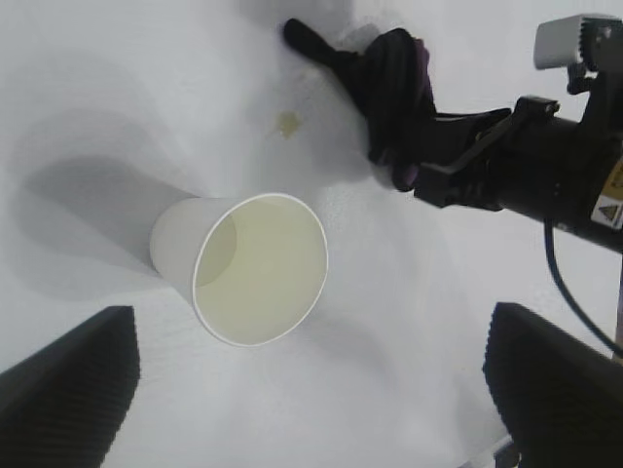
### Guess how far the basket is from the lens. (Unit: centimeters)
not in the image

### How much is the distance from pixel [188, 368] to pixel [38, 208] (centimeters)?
11.9

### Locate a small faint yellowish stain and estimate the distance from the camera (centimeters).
[284, 123], 30.4 centimeters

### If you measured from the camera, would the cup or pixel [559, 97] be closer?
cup

